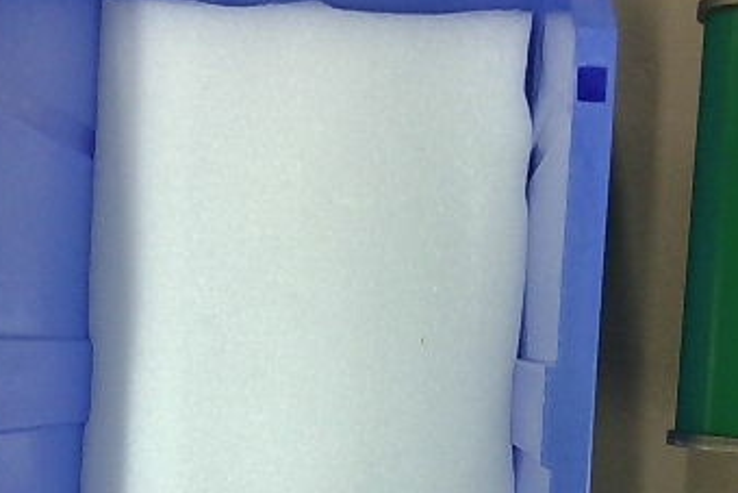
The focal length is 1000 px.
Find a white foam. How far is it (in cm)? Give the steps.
Pixel: (309, 248)
Edge pixels: (91, 319), (516, 337)
Size in the image = √((516 − 91)² + (337 − 319)²) = 425 px
Actual size ≈ 16.4 cm
Distance from the camera = focal length × actual size / size in the image = 1000 × 16.4 / 425 = 38.6 cm
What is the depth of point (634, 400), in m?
0.413
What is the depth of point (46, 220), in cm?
35.2
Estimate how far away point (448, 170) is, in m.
0.382
